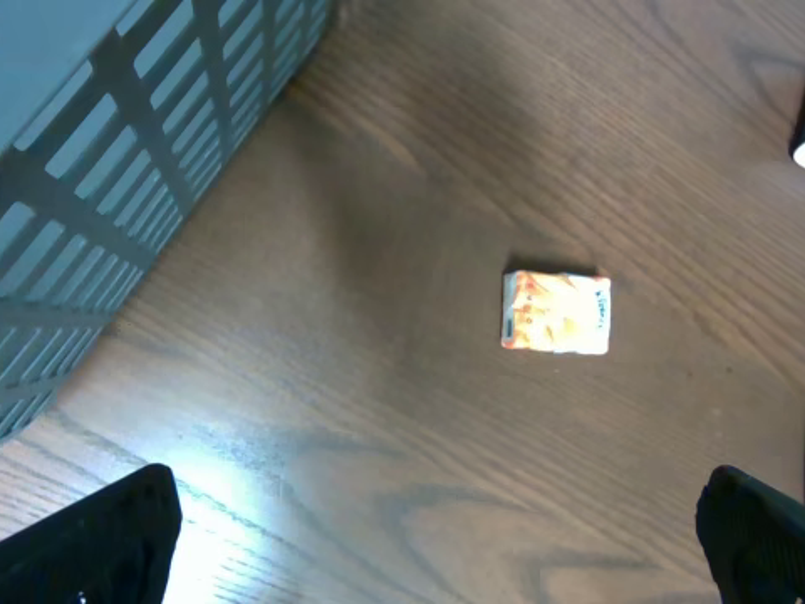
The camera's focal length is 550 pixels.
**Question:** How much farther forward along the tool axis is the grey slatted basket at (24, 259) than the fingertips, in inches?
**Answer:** Roughly 3.5 in ahead of the tips.

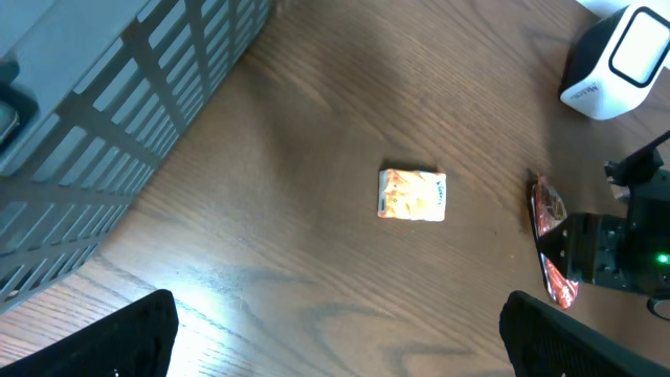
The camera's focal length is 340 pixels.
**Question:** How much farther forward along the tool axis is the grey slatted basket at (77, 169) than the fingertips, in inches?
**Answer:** Roughly 3.5 in ahead of the tips.

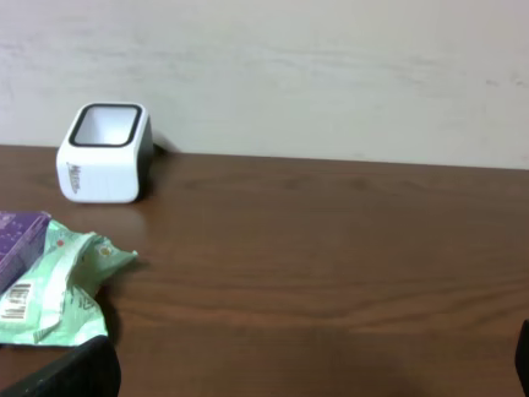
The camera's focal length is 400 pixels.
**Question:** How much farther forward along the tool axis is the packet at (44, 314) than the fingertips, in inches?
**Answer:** Roughly 5.7 in ahead of the tips.

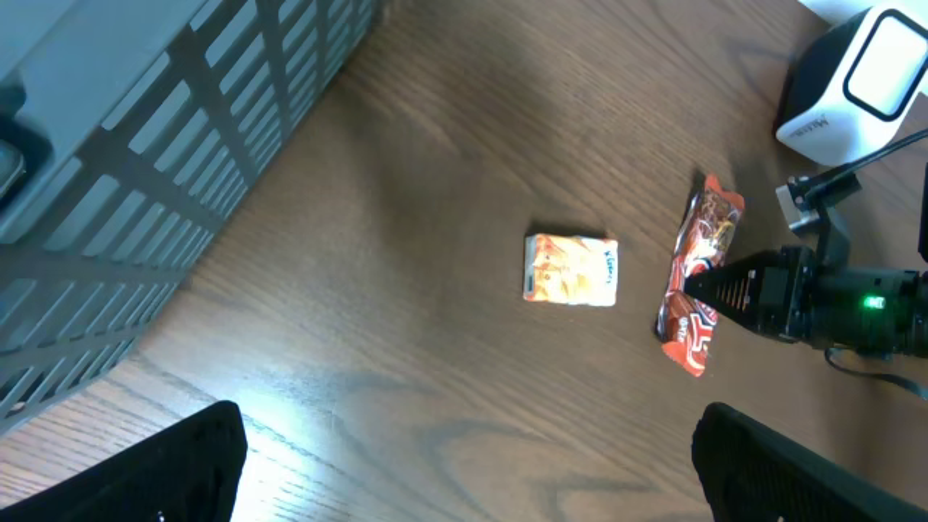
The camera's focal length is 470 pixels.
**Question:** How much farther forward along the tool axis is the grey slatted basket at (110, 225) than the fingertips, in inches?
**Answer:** Roughly 3.5 in ahead of the tips.

